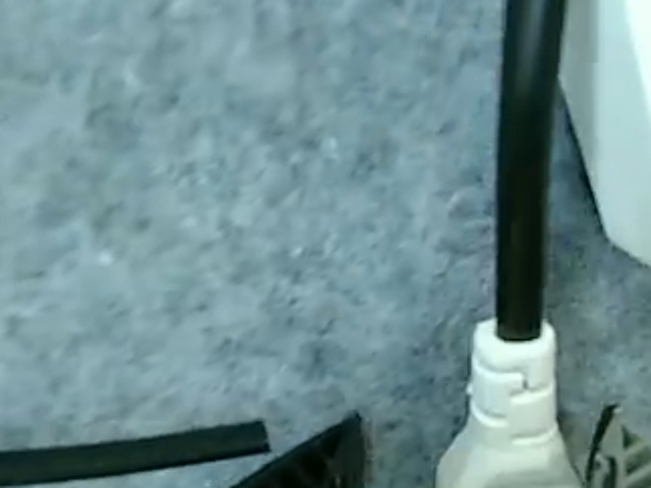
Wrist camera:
What's the 3D distance the grey bench at (67,140) to point (21,263) (mm)? Roughly is fine. About 14 millimeters
what is distance of point (196,67) to the camera
Answer in mm. Roughly is fine. About 93 millimeters
What's the depth of the grey bench at (67,140) in this frame (mm)? Roughly is fine. About 94 millimeters
Depth reading at point (377,15) (mm)? Roughly is fine. About 95 millimeters
What's the straight distance from point (341,101) over to point (119,319) (mm)? Roughly is fine. About 34 millimeters
Need depth of point (21,263) from the camera. Answer in mm. Roughly is fine. About 98 millimeters
Report the point-to-point distance between point (412,136) and point (585,253). Answer in mm. Roughly is fine. About 29 millimeters
